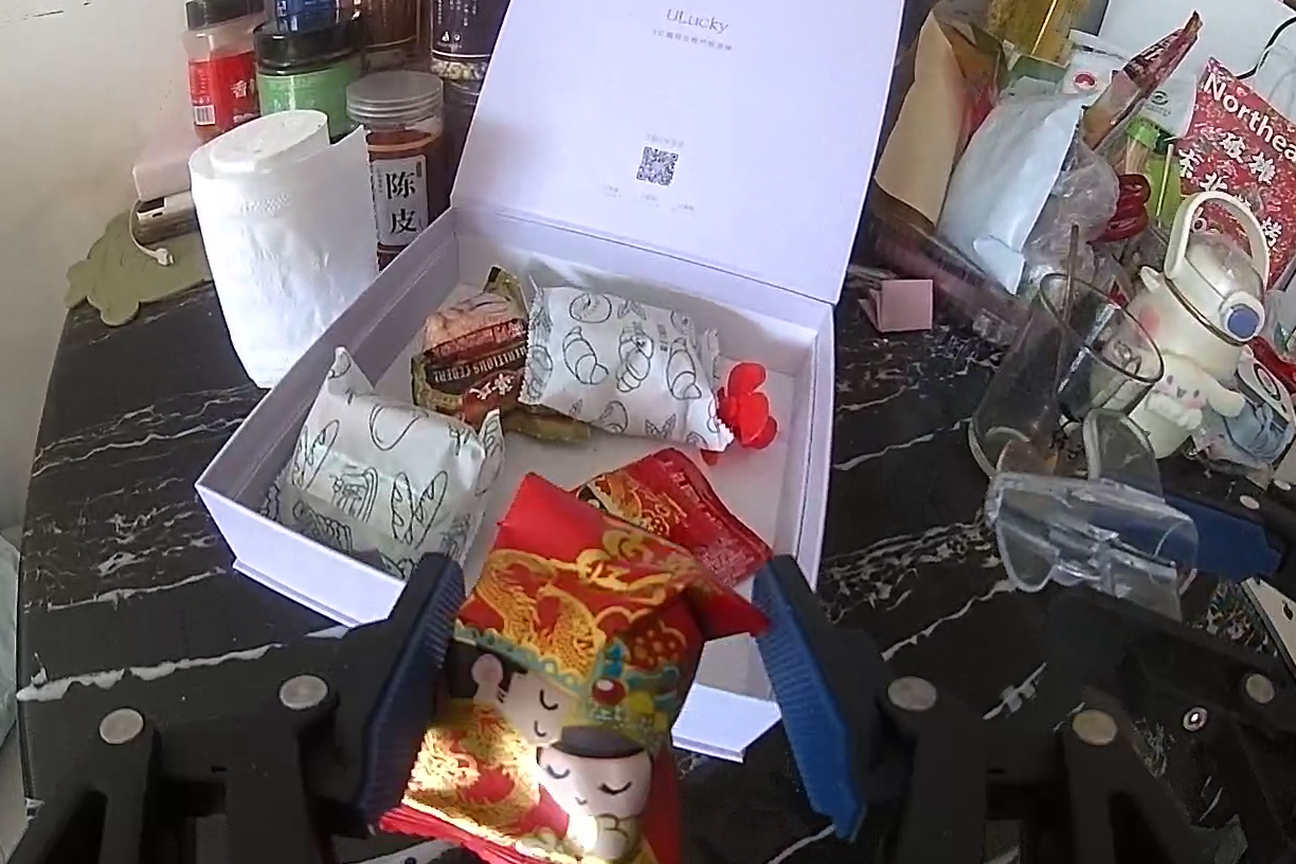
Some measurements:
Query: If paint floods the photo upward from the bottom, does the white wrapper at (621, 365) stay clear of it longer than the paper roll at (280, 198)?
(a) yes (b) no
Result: b
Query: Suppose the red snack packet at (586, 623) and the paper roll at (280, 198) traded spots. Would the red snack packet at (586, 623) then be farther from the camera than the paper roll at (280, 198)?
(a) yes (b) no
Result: a
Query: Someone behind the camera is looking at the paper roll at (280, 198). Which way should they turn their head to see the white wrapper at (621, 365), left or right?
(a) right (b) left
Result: a
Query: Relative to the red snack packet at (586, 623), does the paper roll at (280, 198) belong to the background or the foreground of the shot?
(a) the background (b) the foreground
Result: a
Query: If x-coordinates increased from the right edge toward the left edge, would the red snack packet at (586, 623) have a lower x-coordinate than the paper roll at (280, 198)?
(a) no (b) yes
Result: b
